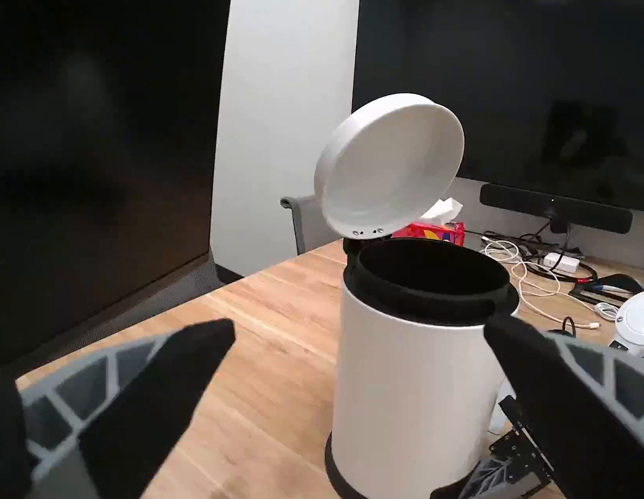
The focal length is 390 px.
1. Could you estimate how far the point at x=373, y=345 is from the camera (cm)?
32.0 cm.
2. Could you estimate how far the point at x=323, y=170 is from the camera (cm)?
35.8 cm.
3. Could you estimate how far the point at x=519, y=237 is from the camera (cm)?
129.2 cm.
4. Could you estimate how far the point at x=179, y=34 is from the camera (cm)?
31.4 cm.
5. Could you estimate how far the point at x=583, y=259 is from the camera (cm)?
113.0 cm.
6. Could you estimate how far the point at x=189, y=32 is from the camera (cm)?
32.7 cm.
